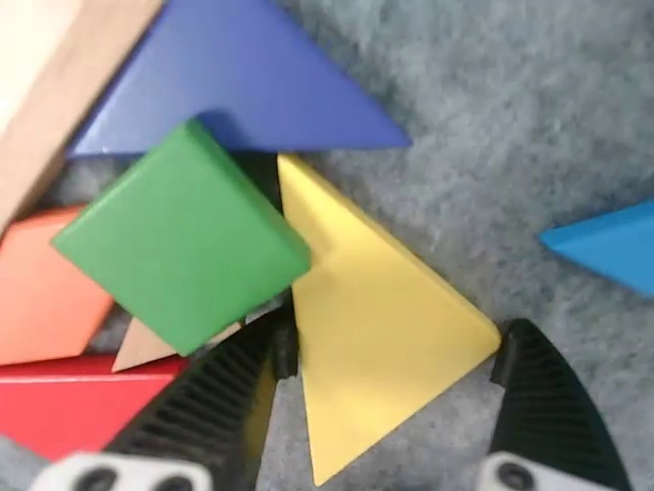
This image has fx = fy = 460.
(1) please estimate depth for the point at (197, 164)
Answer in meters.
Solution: 0.083 meters.
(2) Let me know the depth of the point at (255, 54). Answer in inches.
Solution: 3.3 inches.
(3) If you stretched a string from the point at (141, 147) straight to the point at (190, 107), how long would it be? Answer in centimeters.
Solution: 1.3 centimeters.
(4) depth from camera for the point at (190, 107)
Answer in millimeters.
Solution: 89 millimeters.
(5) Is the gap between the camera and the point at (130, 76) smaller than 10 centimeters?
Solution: Yes.
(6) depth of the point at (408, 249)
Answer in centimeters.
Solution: 10.8 centimeters.
